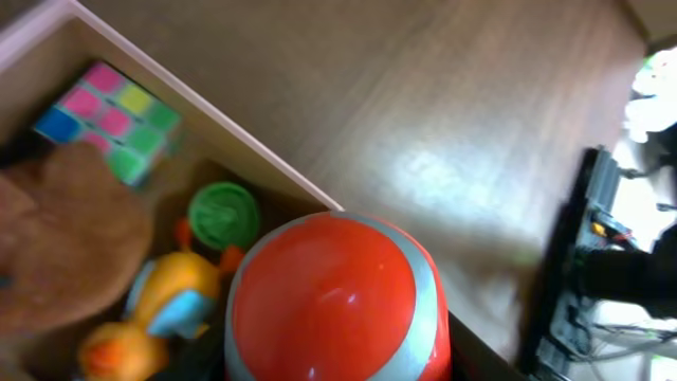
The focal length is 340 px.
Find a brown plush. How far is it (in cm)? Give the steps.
Location: (76, 228)
Opposite edges: (75, 144), (75, 320)
Apparent size = 320 - 144 = 176 px
Actual size ~ 9.8 cm
Depth = focal length * actual size / apparent size = 340 * 9.8 / 176 = 18.9 cm
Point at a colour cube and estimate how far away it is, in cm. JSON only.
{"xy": [107, 114], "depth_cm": 20.6}
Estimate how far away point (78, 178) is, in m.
0.181
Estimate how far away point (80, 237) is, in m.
0.181
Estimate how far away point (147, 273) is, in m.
0.218
